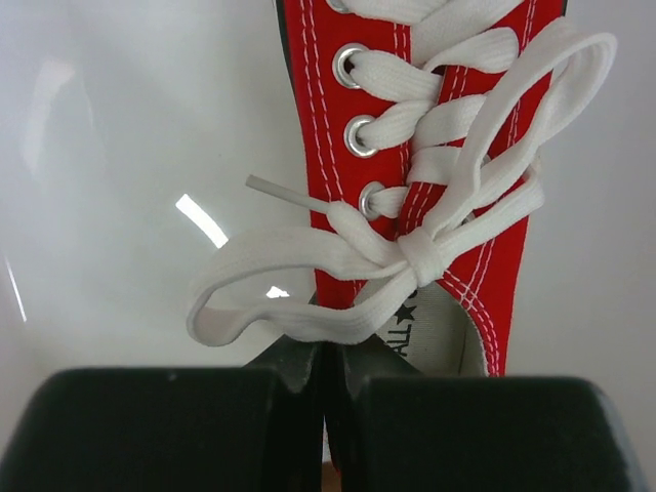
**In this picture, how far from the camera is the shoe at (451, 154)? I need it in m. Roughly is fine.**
Depth: 0.09 meters.

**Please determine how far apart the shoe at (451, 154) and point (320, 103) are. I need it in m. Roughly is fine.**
Approximately 0.03 meters.

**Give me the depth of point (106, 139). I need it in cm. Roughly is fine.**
Roughly 17 centimeters from the viewpoint.

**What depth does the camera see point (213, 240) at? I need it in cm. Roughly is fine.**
Roughly 20 centimeters.

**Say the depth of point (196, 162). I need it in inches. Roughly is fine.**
Estimated at 7 inches.

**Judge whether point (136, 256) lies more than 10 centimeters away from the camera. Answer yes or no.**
yes

